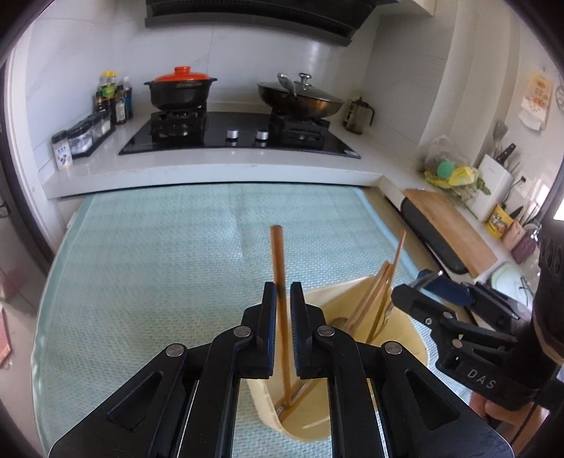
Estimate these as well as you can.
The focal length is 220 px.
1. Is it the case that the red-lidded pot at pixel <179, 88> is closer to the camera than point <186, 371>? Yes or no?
No.
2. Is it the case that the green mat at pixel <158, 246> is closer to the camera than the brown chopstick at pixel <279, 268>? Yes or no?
No.
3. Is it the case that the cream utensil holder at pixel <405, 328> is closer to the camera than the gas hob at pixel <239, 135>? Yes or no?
Yes.
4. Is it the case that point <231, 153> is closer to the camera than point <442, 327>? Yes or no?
No.
